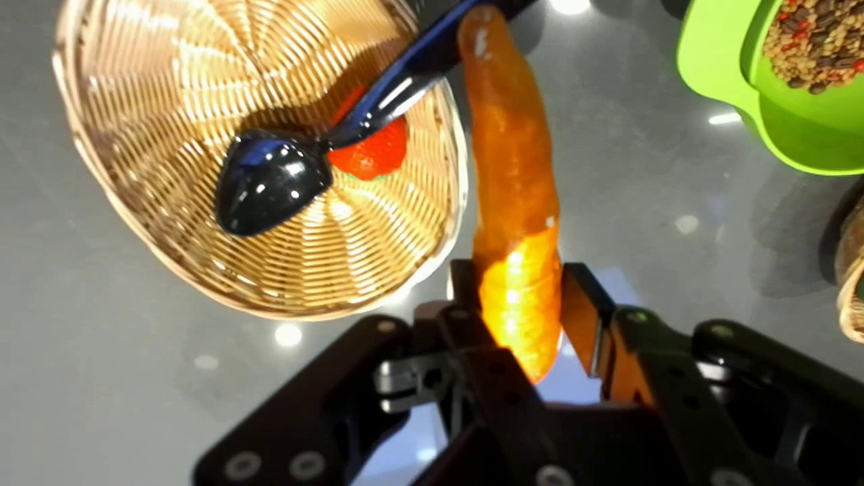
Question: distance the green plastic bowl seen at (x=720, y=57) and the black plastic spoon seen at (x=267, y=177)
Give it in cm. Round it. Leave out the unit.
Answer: 25

